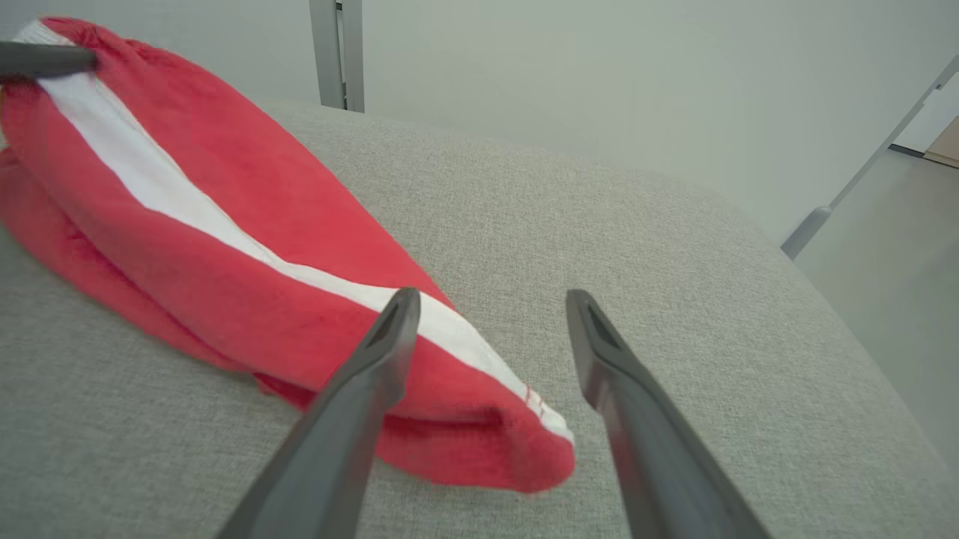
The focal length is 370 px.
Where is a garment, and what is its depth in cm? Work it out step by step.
Location: (225, 195)
Endpoints: (217, 366), (336, 178)
Apparent span = sqrt((336 - 217)^2 + (366 - 178)^2) = 222 px
Physical span ≈ 11.4 cm
Distance = focal length * physical span / apparent span = 370 * 11.4 / 222 = 19.0 cm
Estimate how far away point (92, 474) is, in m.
0.118
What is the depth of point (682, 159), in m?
0.693
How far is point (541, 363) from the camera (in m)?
0.179
